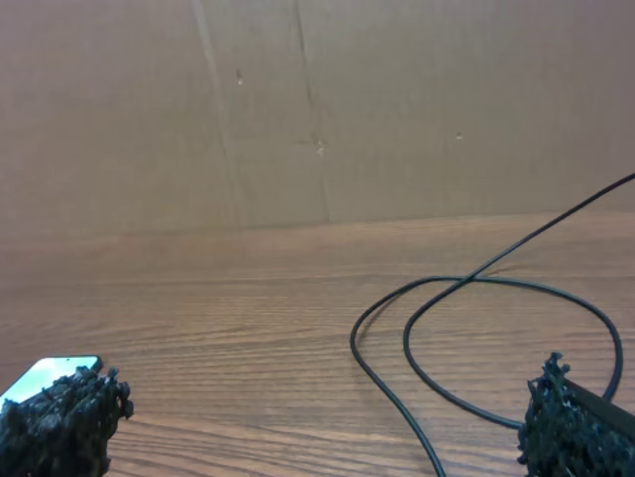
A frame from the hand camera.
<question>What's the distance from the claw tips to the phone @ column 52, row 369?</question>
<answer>Roughly 43.5 centimetres.</answer>
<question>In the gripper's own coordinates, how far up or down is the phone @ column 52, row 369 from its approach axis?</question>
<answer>Down 22.3 centimetres.</answer>
